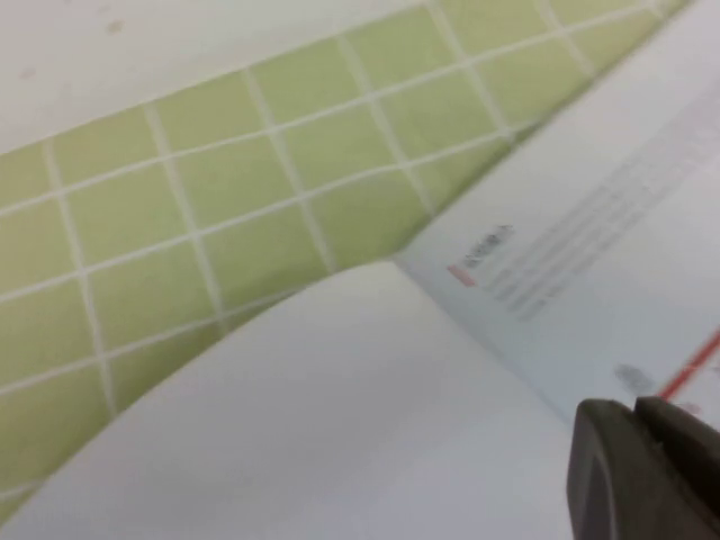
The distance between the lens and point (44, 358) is 301 mm.
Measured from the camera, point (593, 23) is 376 mm away.
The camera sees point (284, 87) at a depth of 369 mm.
